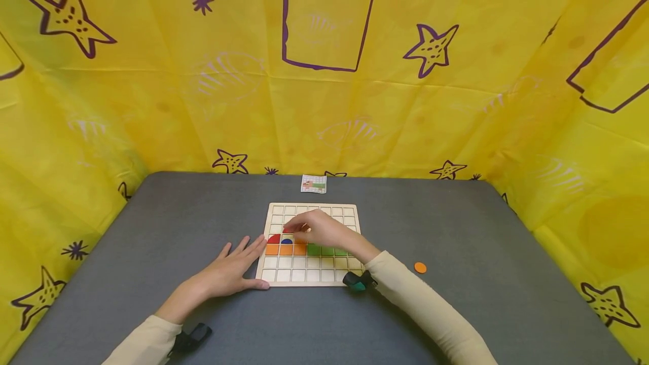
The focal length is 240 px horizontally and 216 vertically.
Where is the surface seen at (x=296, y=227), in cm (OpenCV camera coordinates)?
(-6.8, 11.0, 50.5)

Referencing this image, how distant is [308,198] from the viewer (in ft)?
2.052

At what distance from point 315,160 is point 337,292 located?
36.5 centimetres

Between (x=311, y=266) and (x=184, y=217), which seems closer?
(x=311, y=266)

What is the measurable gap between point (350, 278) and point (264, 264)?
0.177 metres

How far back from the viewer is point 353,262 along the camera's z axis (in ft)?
1.652

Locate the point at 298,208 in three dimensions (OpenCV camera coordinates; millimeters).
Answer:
(-75, 75, 593)

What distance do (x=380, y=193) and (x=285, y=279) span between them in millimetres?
356

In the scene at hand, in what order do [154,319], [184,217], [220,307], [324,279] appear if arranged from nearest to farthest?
[154,319]
[220,307]
[324,279]
[184,217]

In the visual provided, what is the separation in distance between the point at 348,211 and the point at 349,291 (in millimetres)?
209

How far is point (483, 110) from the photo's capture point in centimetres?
54.8

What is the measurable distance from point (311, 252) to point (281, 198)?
0.602 ft

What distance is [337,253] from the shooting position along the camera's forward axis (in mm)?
511

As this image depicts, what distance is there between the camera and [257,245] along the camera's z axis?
1.631ft

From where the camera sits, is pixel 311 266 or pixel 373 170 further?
pixel 373 170

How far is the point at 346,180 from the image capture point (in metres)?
0.704

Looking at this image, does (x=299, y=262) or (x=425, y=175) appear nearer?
(x=299, y=262)

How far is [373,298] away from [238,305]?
25.0 cm

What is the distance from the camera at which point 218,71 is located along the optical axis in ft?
1.521

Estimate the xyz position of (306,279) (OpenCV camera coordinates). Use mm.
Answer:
(-44, 216, 466)

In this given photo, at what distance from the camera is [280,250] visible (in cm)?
50.4

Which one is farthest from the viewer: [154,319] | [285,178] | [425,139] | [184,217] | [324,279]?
[285,178]

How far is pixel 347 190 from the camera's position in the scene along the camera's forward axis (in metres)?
0.666
